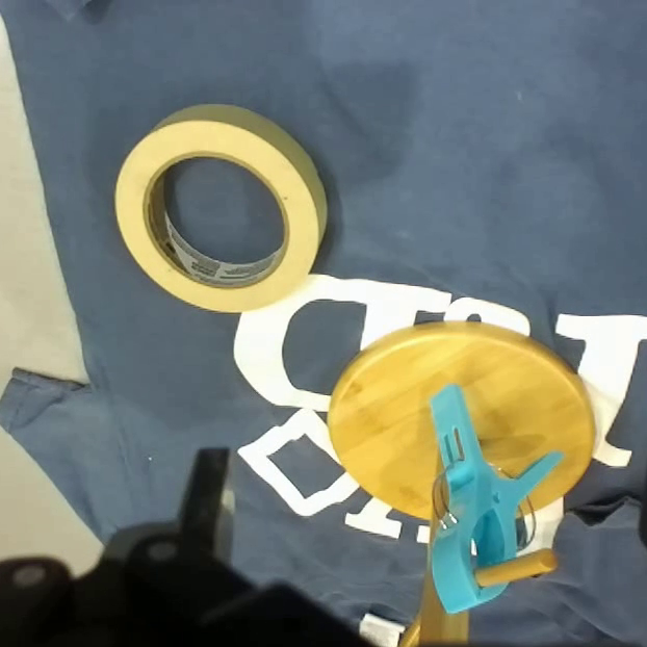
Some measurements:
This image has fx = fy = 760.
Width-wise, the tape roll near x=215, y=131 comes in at 11.1 centimeters.
